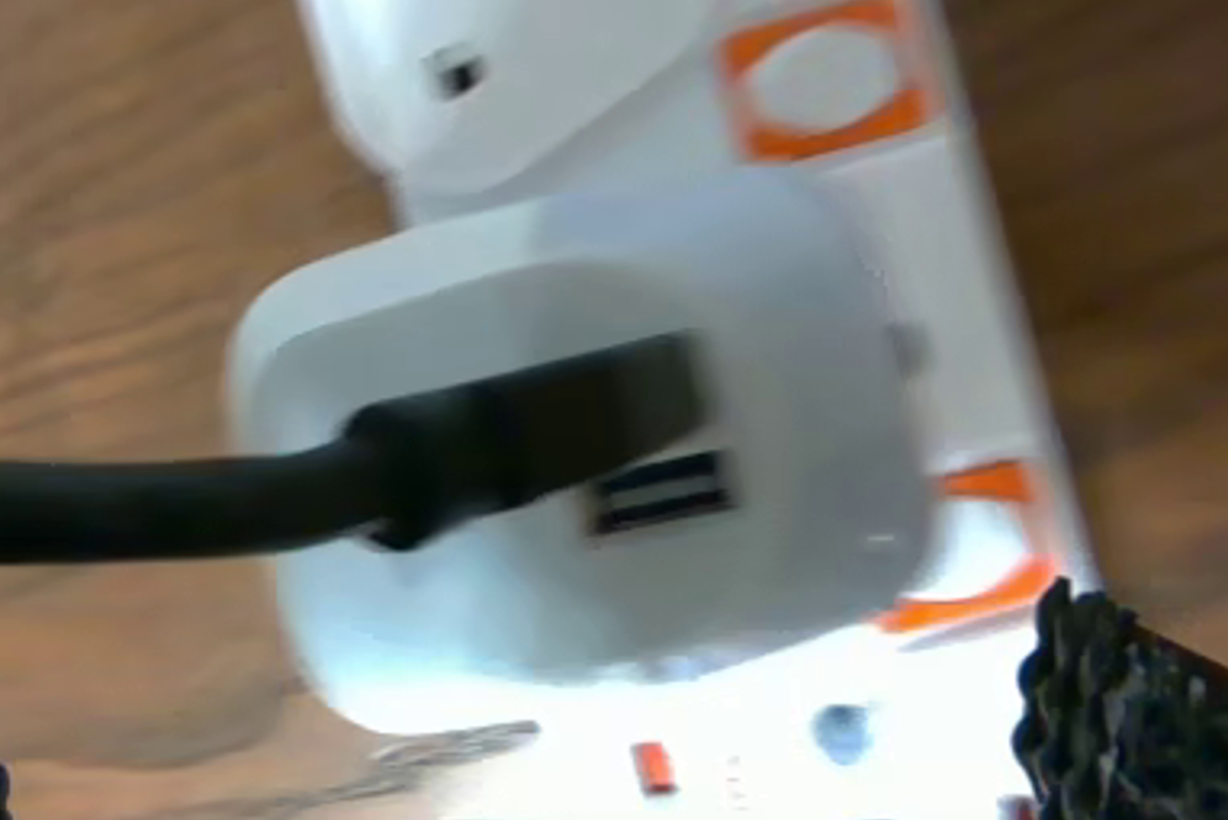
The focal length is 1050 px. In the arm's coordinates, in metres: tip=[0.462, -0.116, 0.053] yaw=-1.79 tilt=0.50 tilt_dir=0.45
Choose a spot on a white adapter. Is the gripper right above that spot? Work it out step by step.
White adapter: at (686, 567)
Going straight down, the gripper lands at: (486, 719)
Offset right in the image ~ 0.019 m
Offset up in the image ~ 0.016 m
Image right, in the arm's axes = (cos(yaw), sin(yaw)) = (cos(-1.79), sin(-1.79)) = (-0.217, -0.976)
Image up, in the arm's axes = (-sin(yaw), cos(yaw)) = (0.976, -0.217)
Move = offset right * image right + offset up * image up = 0.019 * (-0.217, -0.976) + 0.016 * (0.976, -0.217) = (0.011, -0.022) m
New position = tip + move = (0.462, -0.116) + (0.011, -0.022) = (0.473, -0.138) m
Distance to move = sqrt(0.011**2 + (-0.022)**2) = 0.025 m
Lined up (within 0.02 m)? 0.025 >= 0.02, so no
